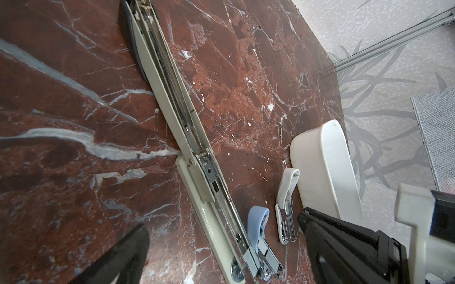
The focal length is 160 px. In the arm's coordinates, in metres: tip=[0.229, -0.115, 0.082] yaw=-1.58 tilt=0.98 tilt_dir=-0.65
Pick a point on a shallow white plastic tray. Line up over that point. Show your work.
Shallow white plastic tray: at (320, 153)
Where the gripper would land: (171, 217)
Offset right in the image ≈ 0.212 m
Offset up in the image ≈ 0.074 m
Image right, in the arm's axes = (cos(yaw), sin(yaw)) = (cos(-1.58), sin(-1.58)) = (-0.009, -1.000)
Image up, in the arm's axes = (-sin(yaw), cos(yaw)) = (1.000, -0.009)
Move = offset right × image right + offset up × image up = 0.212 × (-0.009, -1.000) + 0.074 × (1.000, -0.009) = (0.072, -0.213) m
Target = tip + move = (0.229, -0.115) + (0.072, -0.213) = (0.301, -0.328) m
Distance to move = √(0.072² + (-0.213)²) = 0.225 m
Lined up before the move (within 0.02 m)? 0.225 ≥ 0.02, so no
